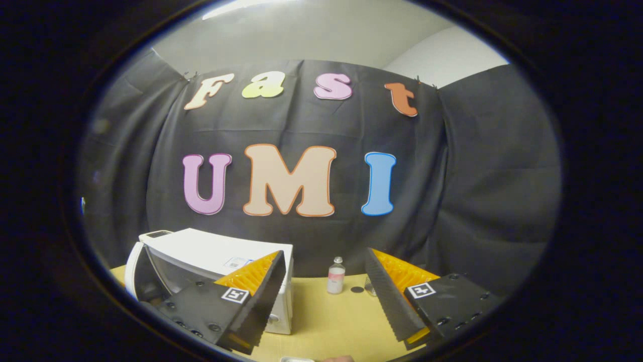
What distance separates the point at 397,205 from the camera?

0.705 meters

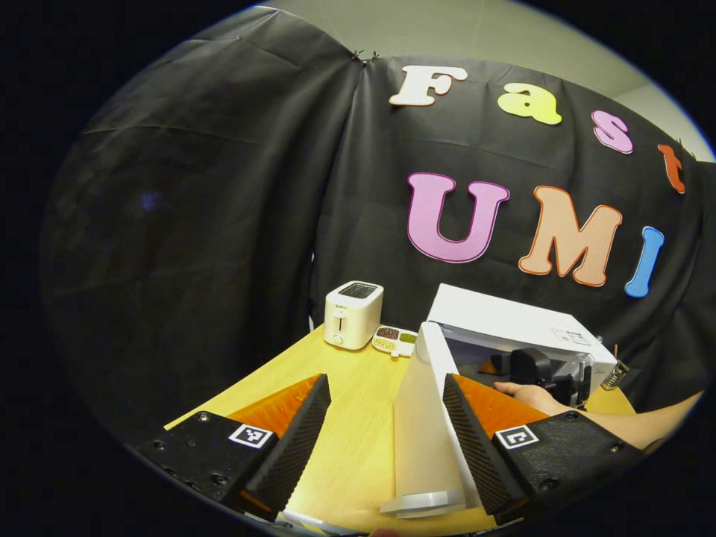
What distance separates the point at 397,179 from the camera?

0.701 meters

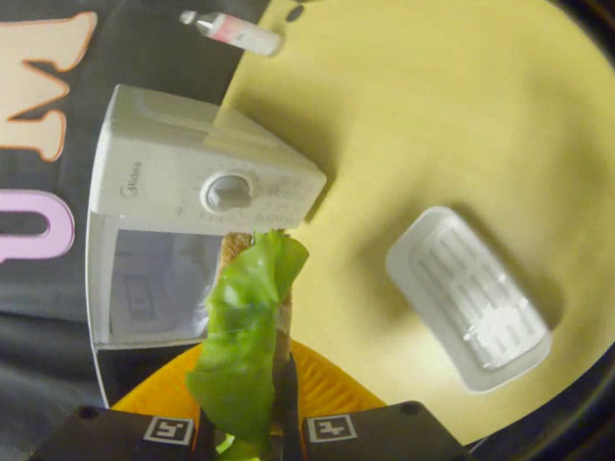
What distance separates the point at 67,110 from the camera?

0.342 meters

